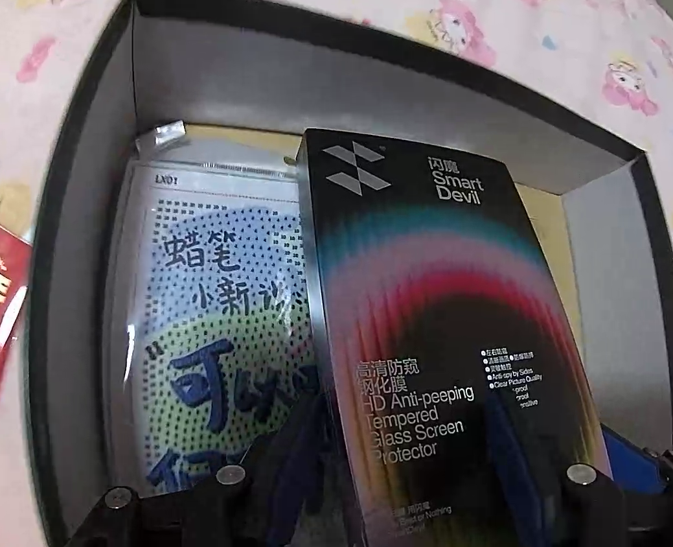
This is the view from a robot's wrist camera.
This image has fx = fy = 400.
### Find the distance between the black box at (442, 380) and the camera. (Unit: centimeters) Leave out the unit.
11

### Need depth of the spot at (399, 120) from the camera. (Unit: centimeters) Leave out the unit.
17

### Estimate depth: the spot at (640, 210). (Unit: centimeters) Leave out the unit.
19

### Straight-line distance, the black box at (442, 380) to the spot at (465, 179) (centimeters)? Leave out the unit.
8

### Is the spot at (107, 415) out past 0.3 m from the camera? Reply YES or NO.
NO

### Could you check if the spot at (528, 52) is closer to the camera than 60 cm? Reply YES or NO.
YES

